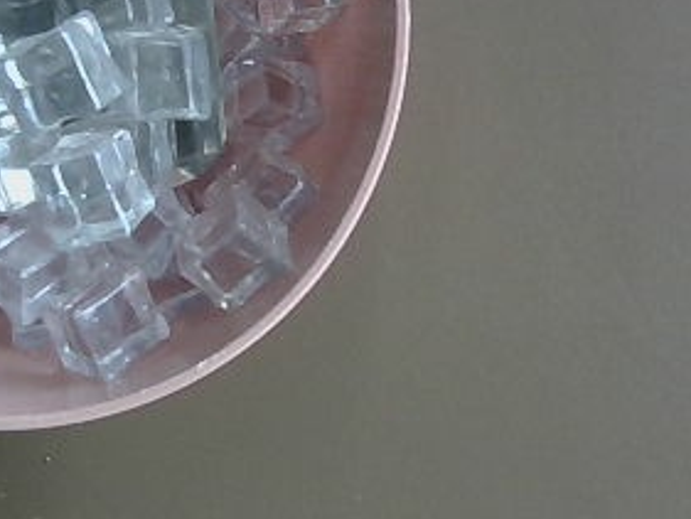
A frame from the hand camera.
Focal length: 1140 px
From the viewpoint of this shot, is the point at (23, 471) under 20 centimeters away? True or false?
False
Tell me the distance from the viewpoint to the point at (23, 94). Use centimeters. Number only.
27.8
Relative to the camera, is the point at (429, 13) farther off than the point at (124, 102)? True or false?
True
